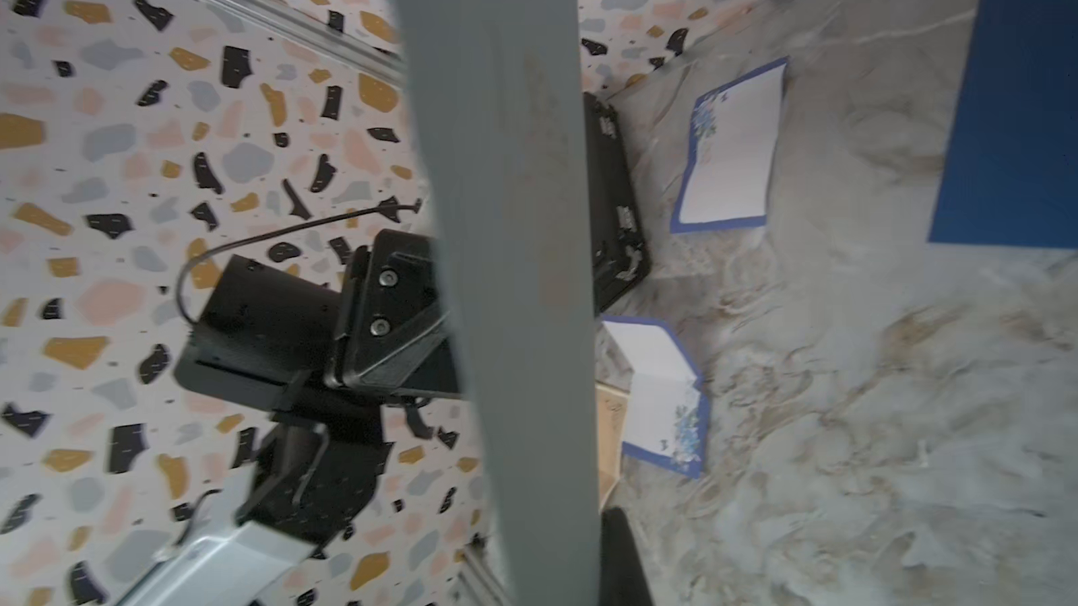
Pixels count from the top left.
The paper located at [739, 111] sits 49.4 cm from the camera.
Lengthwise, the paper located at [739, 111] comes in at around 16.2 cm.
